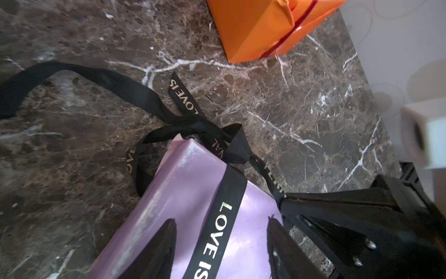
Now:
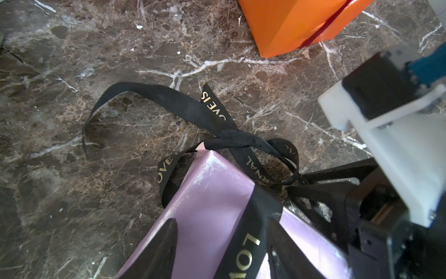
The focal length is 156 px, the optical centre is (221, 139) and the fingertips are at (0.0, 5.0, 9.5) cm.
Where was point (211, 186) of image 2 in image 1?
[193, 168]
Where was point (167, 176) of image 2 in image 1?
[135, 166]
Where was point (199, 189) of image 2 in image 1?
[183, 171]
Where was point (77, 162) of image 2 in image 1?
[35, 153]
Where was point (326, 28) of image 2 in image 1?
[280, 45]
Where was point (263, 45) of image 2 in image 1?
[230, 51]
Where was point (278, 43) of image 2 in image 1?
[243, 51]
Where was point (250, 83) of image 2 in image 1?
[219, 84]
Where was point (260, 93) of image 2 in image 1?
[227, 93]
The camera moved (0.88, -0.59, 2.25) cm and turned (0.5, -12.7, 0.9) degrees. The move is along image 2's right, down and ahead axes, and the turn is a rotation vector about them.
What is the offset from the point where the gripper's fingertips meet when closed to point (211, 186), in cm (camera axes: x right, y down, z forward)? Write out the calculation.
In image 1: (193, 168)
Lens distortion: small, but non-square pixels can throw off triangulation
Depth ≈ 10.4 cm
Right of the camera ≈ -0.7 cm
Down from the camera ≈ 2.9 cm
From the fingertips = (right, down, depth) − fingertips = (-0.7, 2.9, 10.4) − (0.0, 5.0, 9.5) = (-0.7, -2.1, 0.9) cm
Would the fingertips close on that exact spot? no
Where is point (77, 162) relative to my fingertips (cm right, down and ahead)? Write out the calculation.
In image 1: (35, 153)
Lens distortion: small
Corrected for the turn = (35, 153) rotated by (-0.5, 12.7, -0.9) degrees = (102, 154)
Disparity in x = 102 − 77 = 25 px
Pixels from centre = 102 − 221 = -119 px
Depth = (focal length × move right − pixels from centre × move ahead) ÷ disparity = (156 × 0.88 − (-119) × 2.25) ÷ 25 = (137.28 − (-267.75)) ÷ 25 = 405.03 ÷ 25 = 16.2 cm
Right of the camera ≈ -14.9 cm
Down from the camera ≈ 2.2 cm
From the fingertips = (right, down, depth) − fingertips = (-14.9, 2.2, 16.2) − (0.0, 5.0, 9.5) = (-14.9, -2.8, 6.7) cm
Would the fingertips close on that exact spot? no
